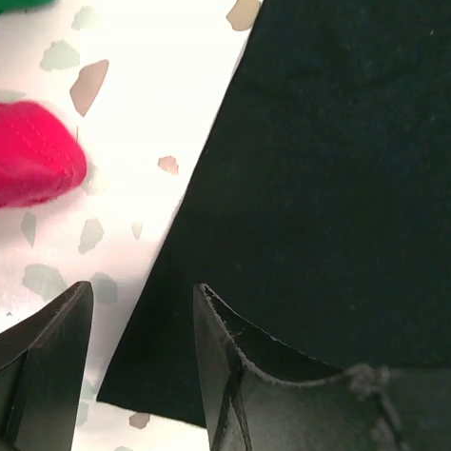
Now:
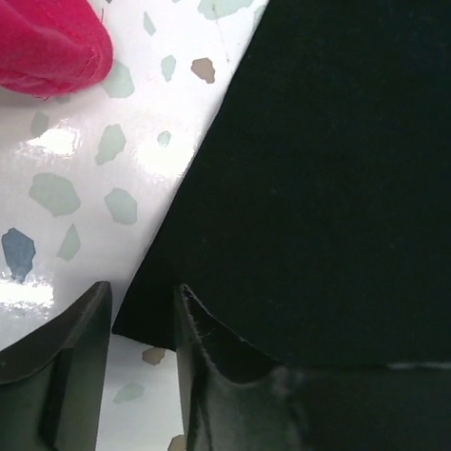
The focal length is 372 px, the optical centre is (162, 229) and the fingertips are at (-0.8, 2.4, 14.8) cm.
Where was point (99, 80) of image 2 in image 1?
[77, 184]
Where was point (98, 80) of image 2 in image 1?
[76, 185]
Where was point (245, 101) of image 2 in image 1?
[206, 189]
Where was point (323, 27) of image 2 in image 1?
[271, 121]
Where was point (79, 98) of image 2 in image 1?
[61, 198]
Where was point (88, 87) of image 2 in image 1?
[67, 191]
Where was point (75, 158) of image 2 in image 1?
[61, 249]
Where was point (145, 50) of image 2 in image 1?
[116, 155]
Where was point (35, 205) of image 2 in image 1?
[28, 292]
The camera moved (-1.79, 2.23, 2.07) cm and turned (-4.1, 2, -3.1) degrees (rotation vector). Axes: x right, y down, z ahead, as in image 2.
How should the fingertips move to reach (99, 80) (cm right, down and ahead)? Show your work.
In image 1: (77, 184)
Lens distortion: small
Without the rotation = (77, 184) rotated by (4.1, -2, 3.1) degrees = (65, 151)
Disparity in y = 151 - 80 = 71 px
Pixels from centre = 151 - 229 = -78 px
Depth = (focal length * move down - pixels from centre * move ahead) / disparity = (372 * 2.23 - (-78) * 2.07) / 71 = (829.56 - (-161.46)) / 71 = 991.02 / 71 = 14.0 cm
Right of the camera = (x - centre x) * depth / focal length = (99 - 162) * 14.0 / 372 = -2.4 cm
Down from the camera = (y - centre y) * depth / focal length = (80 - 229) * 14.0 / 372 = -5.6 cm
Offset = (right, down, depth) - fingertips = (-2.4, -5.6, 14.0) - (-0.8, 2.4, 14.8) = (-1.6, -8.0, -0.8) cm
Between the fingers? no
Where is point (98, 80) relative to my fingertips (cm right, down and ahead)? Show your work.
In image 1: (76, 185)
Lens distortion: small
Without the rotation = (76, 185) rotated by (4.1, -2, 3.1) degrees = (64, 152)
Disparity in y = 152 - 80 = 72 px
Pixels from centre = 152 - 229 = -77 px
Depth = (focal length * move down - pixels from centre * move ahead) / disparity = (372 * 2.23 - (-77) * 2.07) / 72 = (829.56 - (-159.39)) / 72 = 988.95 / 72 = 13.7 cm
Right of the camera = (x - centre x) * depth / focal length = (98 - 162) * 13.7 / 372 = -2.4 cm
Down from the camera = (y - centre y) * depth / focal length = (80 - 229) * 13.7 / 372 = -5.5 cm
Offset = (right, down, depth) - fingertips = (-2.4, -5.5, 13.7) - (-0.8, 2.4, 14.8) = (-1.6, -7.9, -1.1) cm
Between the fingers? no
